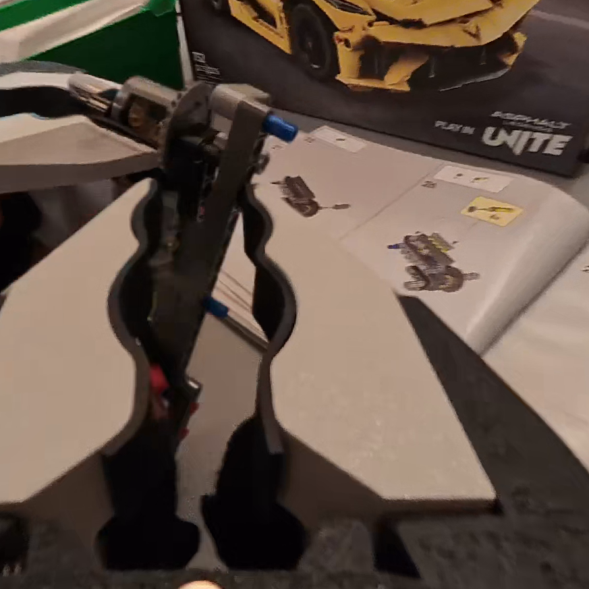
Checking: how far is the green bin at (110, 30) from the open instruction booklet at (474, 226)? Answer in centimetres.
approximately 37.7 centimetres
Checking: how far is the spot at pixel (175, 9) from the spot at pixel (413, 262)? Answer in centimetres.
approximately 36.8 centimetres
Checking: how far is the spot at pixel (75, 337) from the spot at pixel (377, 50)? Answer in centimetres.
approximately 41.7 centimetres
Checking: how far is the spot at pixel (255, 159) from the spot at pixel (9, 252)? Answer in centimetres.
approximately 11.1 centimetres
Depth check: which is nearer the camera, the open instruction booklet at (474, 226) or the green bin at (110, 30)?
the open instruction booklet
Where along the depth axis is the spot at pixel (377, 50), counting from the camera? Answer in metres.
approximately 0.433 metres
